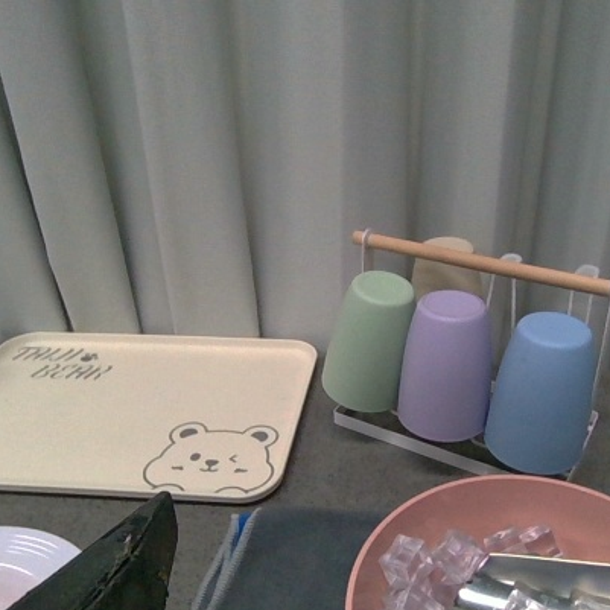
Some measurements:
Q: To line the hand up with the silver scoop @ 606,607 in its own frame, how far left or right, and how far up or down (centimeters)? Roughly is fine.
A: Right by 12 cm; down by 19 cm.
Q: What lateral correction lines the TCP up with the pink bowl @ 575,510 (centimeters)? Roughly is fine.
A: Right by 12 cm.
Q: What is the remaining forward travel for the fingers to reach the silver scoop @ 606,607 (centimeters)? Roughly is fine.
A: Approximately 13 cm.
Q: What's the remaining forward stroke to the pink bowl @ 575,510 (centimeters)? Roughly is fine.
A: Approximately 21 cm.
